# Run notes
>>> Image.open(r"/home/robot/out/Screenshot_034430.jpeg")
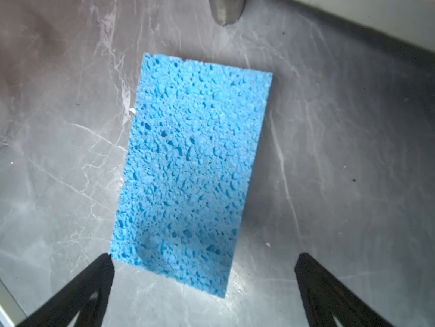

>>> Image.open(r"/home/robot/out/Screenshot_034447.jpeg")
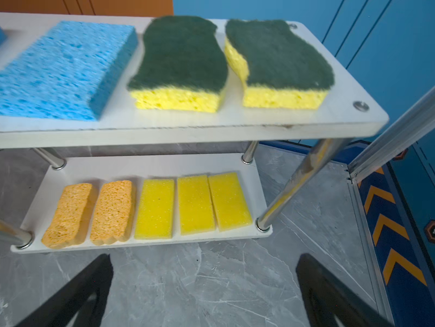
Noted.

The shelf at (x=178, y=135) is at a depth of 5.4 inches.
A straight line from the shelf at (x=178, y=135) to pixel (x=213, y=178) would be 11.2 inches long.
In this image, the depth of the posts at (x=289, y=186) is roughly 10.1 inches.
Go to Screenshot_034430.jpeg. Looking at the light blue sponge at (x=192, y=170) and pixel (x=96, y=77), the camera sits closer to the light blue sponge at (x=192, y=170).
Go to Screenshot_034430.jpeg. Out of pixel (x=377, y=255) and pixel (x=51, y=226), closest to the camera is pixel (x=377, y=255).
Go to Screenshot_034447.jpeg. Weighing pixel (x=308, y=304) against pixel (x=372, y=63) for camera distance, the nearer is pixel (x=308, y=304).
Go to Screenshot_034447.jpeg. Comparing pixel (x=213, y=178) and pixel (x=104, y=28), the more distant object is pixel (x=213, y=178).
